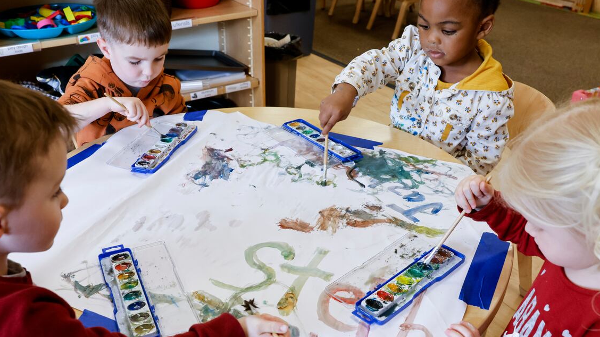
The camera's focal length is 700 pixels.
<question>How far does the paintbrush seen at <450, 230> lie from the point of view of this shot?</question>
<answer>978 mm.</answer>
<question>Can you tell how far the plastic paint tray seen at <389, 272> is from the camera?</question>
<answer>958 mm.</answer>
